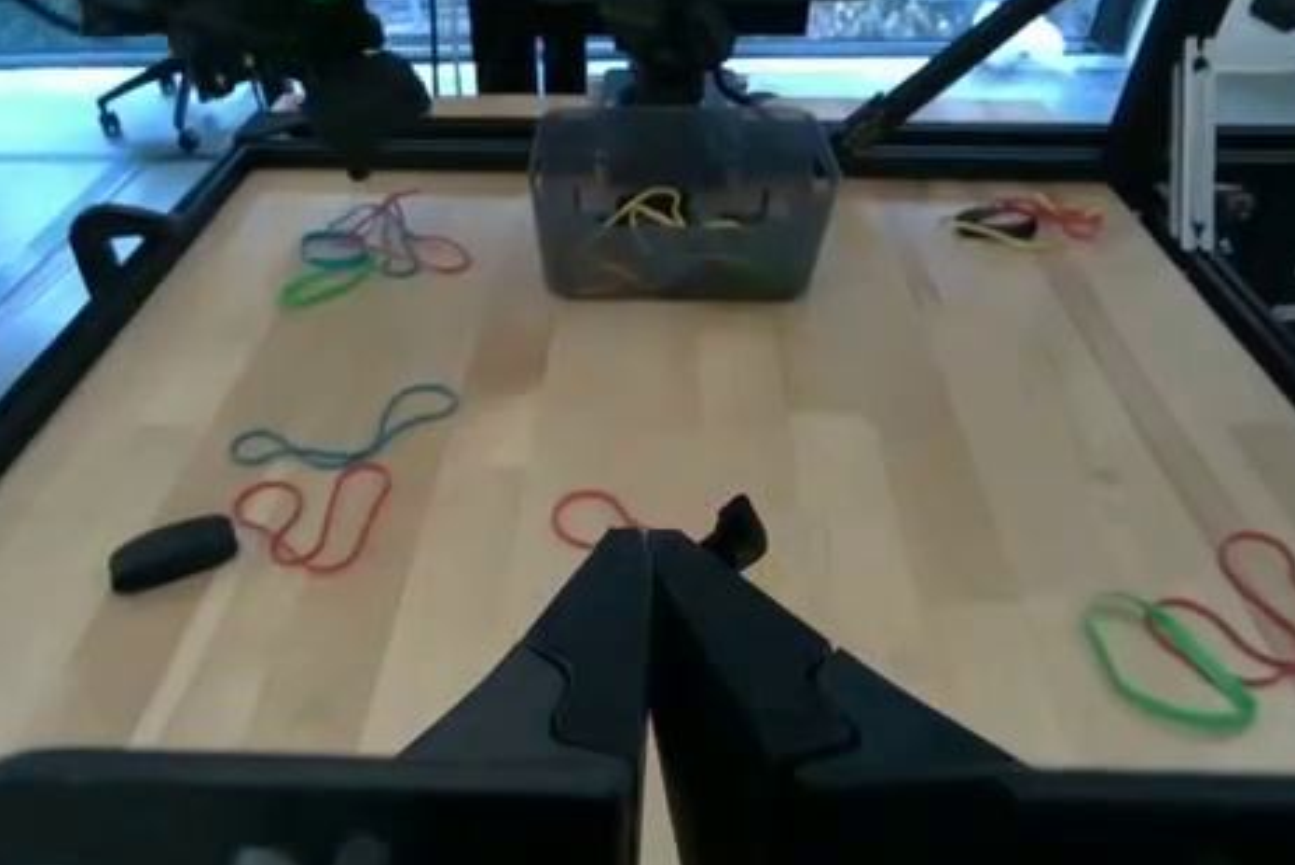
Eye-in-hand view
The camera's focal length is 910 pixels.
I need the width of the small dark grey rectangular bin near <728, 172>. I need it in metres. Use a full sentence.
Side to side, the width of the small dark grey rectangular bin near <728, 172> is about 0.183 m.
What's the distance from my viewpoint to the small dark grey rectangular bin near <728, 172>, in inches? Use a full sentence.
Relative to the camera, the small dark grey rectangular bin near <728, 172> sits at a depth of 26.4 in.
